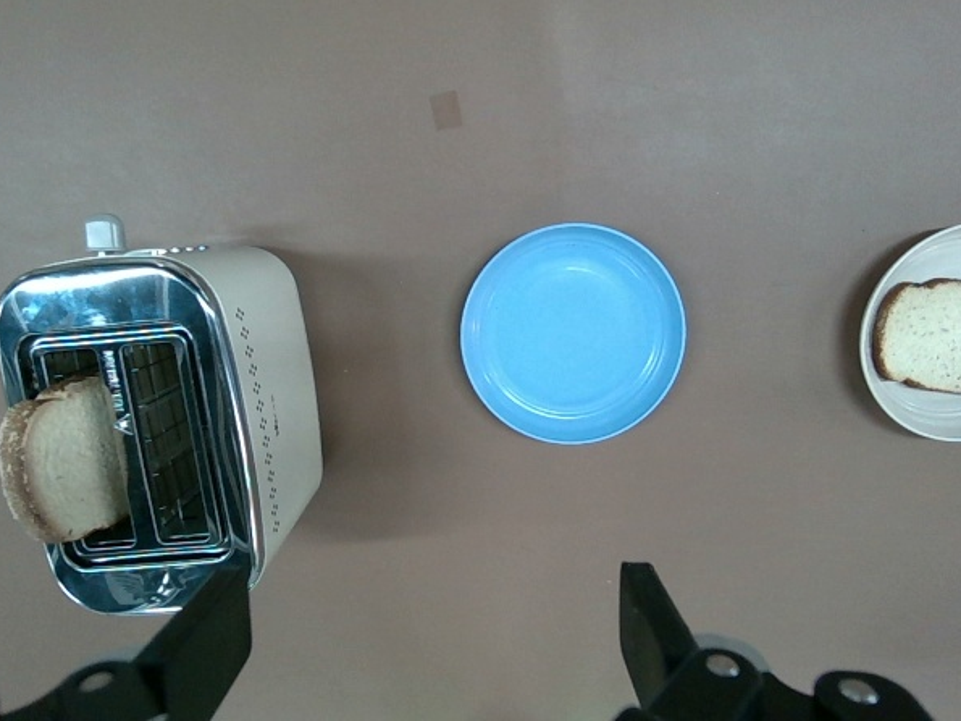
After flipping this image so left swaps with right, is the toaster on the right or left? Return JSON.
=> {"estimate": "right"}
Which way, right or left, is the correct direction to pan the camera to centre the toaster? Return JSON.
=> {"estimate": "left"}
